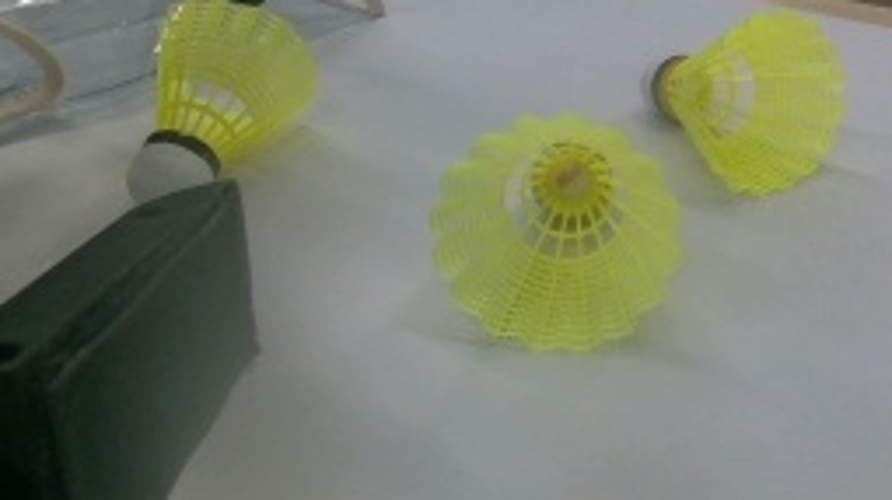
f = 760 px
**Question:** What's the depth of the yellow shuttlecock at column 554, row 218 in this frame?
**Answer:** ~24.3 cm

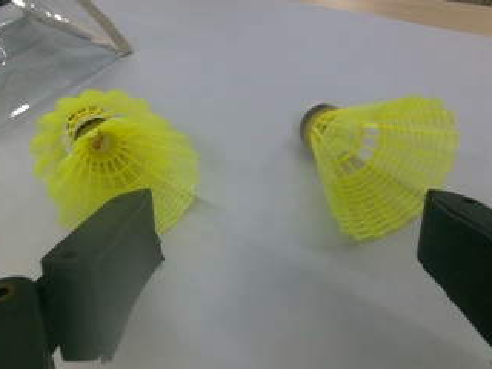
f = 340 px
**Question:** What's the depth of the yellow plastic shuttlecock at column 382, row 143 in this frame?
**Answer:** ~16.9 cm

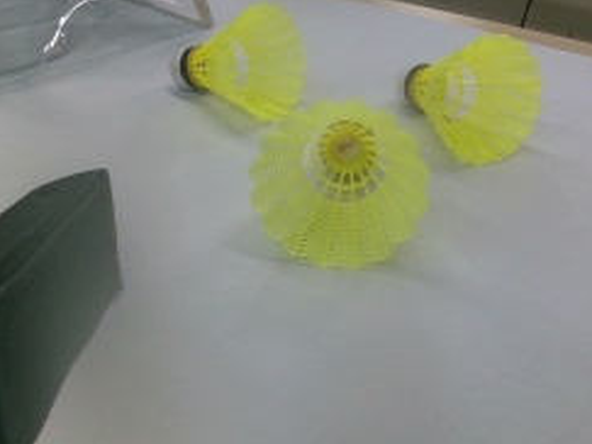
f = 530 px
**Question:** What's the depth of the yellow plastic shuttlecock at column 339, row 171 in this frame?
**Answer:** ~24.2 cm

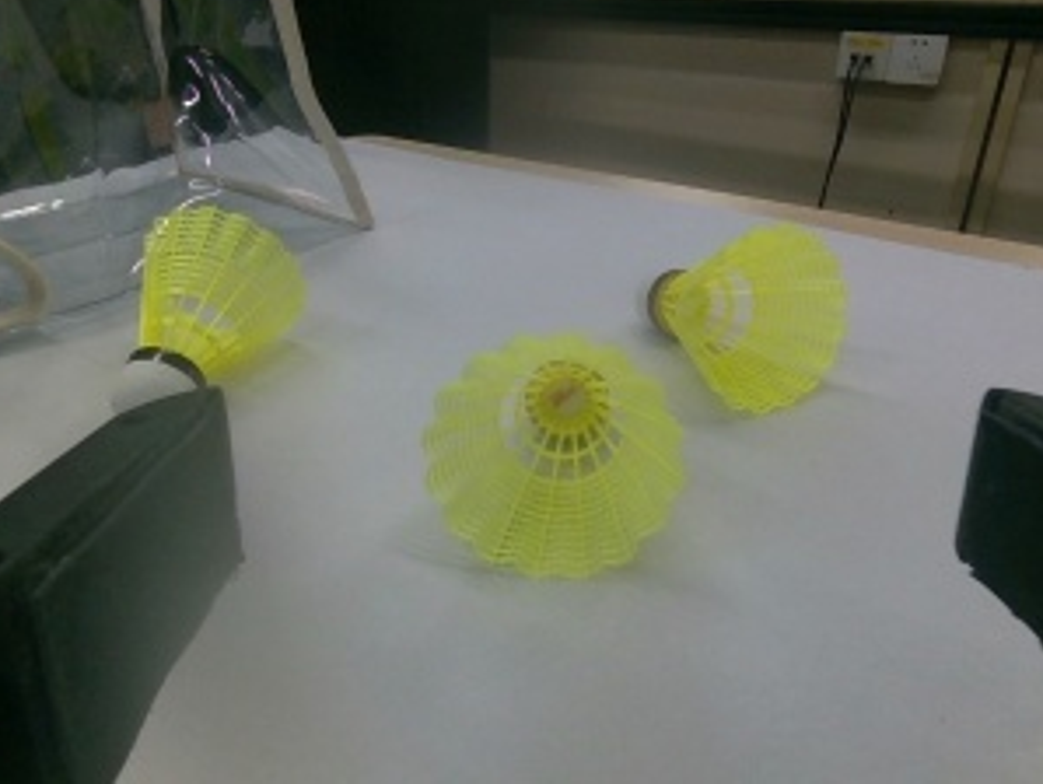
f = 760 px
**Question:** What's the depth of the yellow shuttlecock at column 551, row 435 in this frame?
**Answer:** ~23.6 cm

